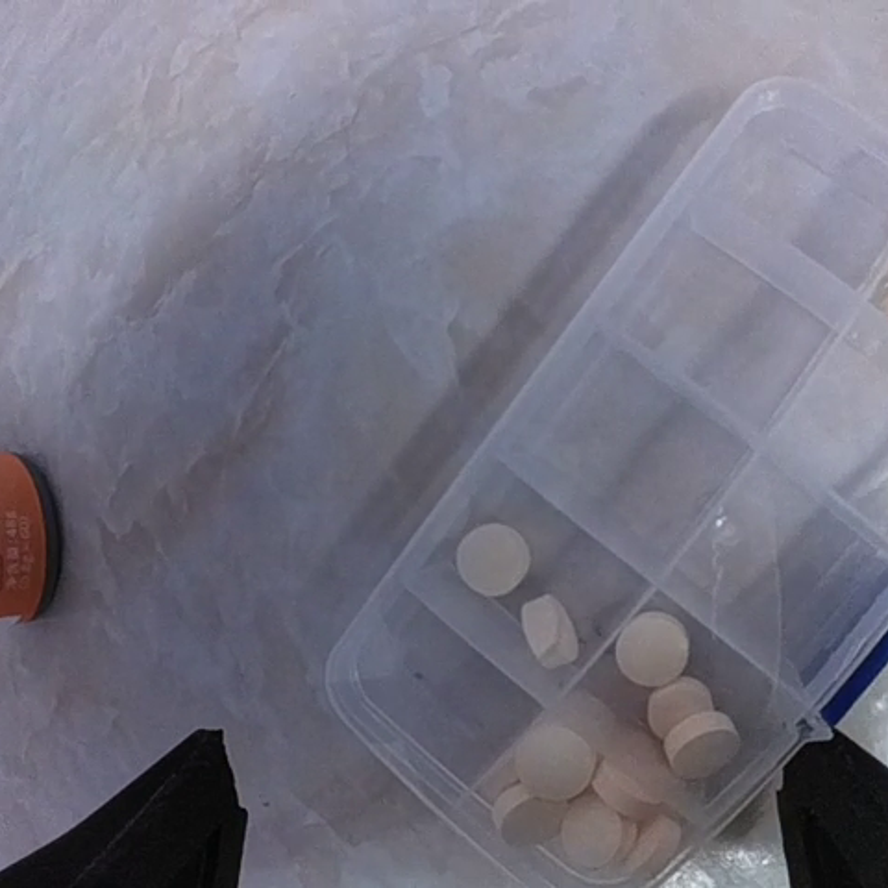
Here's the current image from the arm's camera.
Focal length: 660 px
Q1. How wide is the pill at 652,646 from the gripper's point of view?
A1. 1.2 centimetres

